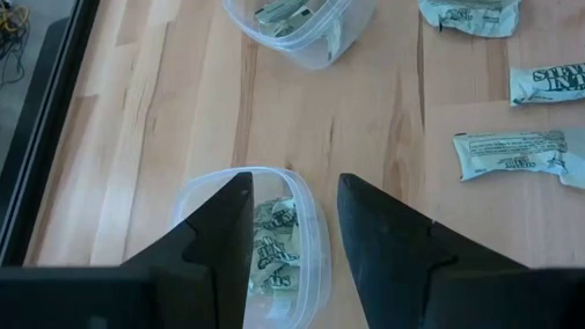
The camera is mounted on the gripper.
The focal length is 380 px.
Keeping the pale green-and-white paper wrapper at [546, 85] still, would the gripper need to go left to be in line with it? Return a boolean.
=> false
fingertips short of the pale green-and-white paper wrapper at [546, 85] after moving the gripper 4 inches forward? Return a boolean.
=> false
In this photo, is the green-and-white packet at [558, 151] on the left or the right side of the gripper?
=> right
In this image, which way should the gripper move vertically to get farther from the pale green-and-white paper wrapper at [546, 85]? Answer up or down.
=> down
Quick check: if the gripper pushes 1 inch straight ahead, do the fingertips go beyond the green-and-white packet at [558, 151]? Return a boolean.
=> false
